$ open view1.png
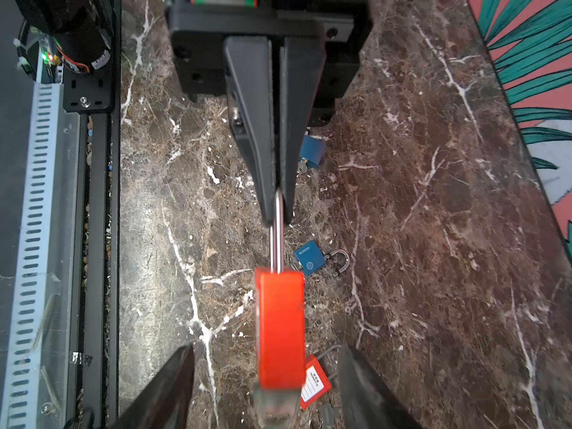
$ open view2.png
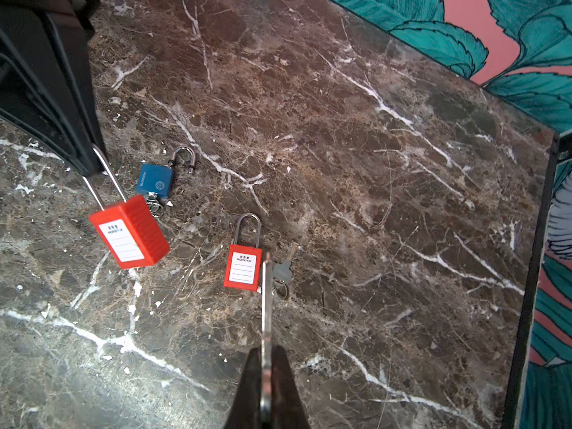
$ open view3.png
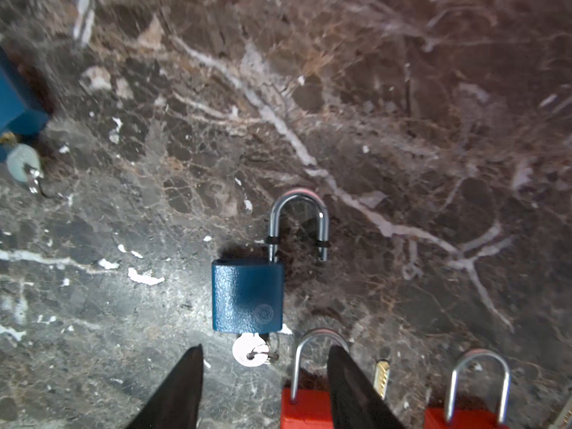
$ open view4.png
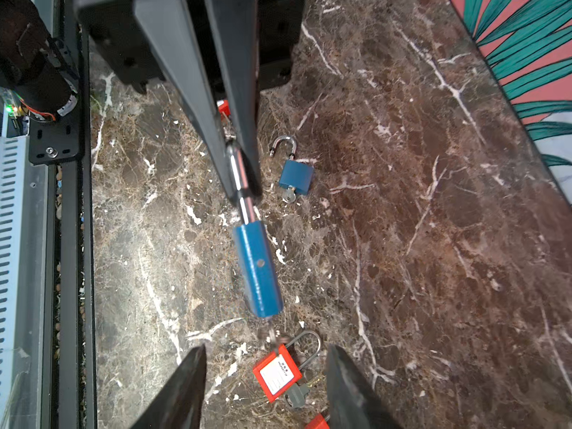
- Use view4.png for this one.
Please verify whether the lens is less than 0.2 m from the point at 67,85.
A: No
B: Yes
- A
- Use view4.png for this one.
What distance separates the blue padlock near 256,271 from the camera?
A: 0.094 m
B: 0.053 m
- A
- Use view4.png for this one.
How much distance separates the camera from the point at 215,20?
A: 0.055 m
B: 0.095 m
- B
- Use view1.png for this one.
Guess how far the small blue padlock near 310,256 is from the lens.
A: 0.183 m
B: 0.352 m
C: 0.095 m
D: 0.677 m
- B
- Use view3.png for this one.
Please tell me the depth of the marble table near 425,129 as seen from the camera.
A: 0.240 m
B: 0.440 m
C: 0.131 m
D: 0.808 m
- C
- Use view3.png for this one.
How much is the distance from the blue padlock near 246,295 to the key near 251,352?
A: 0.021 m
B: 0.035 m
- B
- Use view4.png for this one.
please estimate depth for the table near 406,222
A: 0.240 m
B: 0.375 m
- B
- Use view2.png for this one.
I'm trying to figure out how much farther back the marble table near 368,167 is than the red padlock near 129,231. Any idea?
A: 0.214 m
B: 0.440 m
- A
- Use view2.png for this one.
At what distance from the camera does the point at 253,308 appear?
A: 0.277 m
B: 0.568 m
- A
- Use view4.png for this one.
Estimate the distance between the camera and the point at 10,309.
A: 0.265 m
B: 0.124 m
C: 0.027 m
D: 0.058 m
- A
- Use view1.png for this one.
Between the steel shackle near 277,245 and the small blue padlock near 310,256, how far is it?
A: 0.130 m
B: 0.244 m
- B
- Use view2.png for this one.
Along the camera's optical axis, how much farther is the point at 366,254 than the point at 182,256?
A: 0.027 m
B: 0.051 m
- B
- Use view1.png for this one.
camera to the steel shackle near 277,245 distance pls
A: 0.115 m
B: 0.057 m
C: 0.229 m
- A
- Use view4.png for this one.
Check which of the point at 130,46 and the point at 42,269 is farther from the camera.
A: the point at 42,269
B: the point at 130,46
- A
